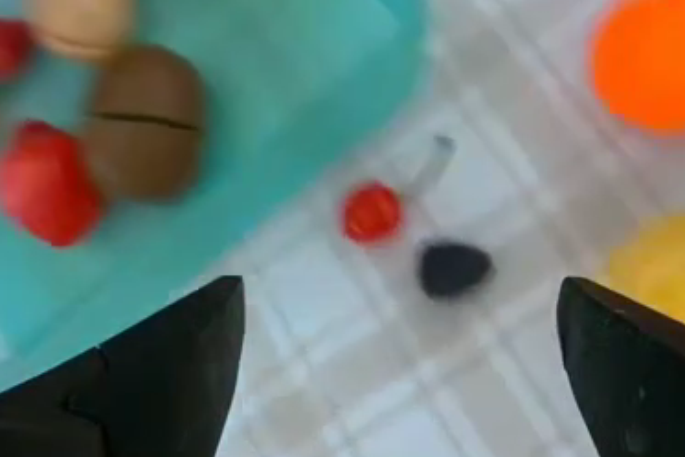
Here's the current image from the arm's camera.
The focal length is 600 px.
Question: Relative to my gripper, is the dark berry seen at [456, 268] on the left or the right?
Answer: Right.

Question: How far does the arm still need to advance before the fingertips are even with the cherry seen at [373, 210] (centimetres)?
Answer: 11.4 centimetres.

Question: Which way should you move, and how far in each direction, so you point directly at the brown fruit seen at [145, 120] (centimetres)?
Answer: 8.9 centimetres to the left and 0.7 centimetres up.

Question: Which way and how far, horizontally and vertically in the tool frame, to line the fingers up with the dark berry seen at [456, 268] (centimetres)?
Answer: 2.8 centimetres to the right and 4.1 centimetres down.

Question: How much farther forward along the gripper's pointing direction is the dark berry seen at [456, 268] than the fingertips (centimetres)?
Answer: 9.7 centimetres.

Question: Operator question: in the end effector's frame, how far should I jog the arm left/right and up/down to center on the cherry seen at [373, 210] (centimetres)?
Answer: 0.2 centimetres to the left and 2.5 centimetres down.

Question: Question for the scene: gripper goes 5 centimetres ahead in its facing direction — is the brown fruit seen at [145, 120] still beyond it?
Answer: Yes.

